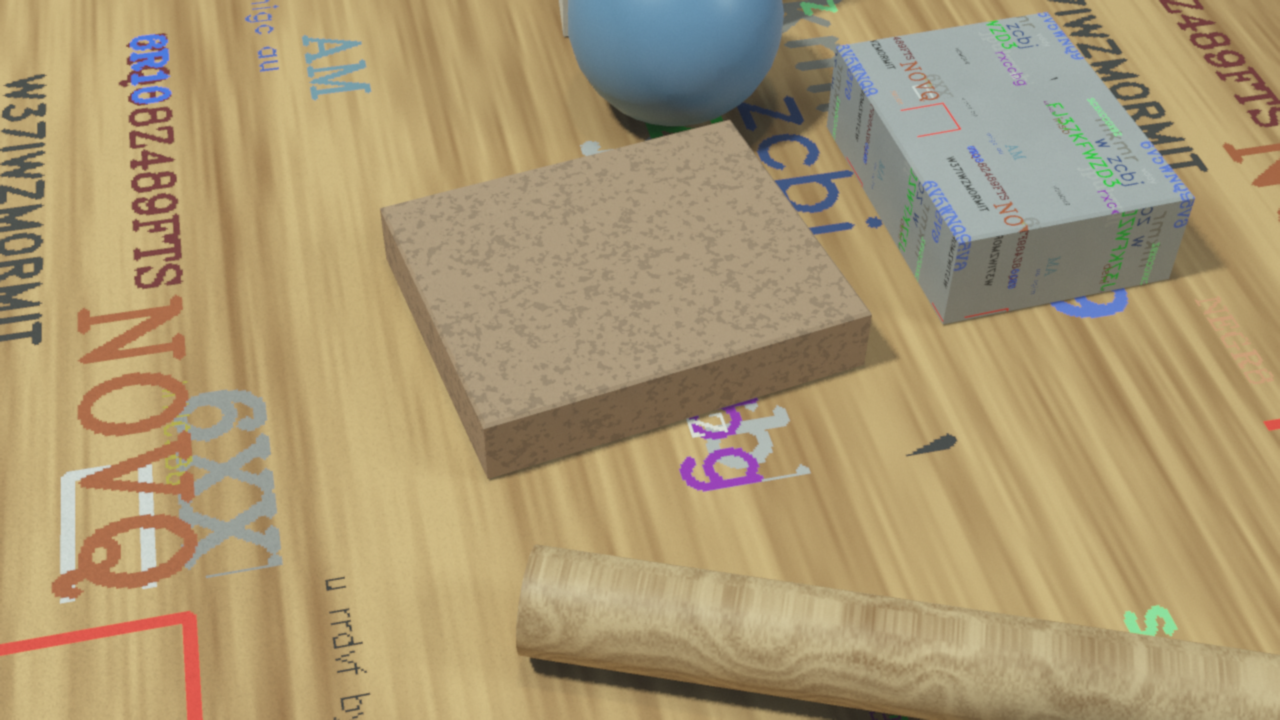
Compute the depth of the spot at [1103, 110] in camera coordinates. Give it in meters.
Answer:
The spot at [1103, 110] sits about 0.469 m away.
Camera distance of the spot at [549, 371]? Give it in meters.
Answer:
Its depth is about 0.411 m.
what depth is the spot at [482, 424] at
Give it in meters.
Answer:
0.399 m.
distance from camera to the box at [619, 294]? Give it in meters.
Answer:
Depth: 0.430 m.
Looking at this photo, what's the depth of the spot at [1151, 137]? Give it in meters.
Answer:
That's 0.510 m.
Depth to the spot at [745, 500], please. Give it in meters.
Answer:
It's about 0.409 m away.
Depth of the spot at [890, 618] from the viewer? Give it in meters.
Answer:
Around 0.354 m.
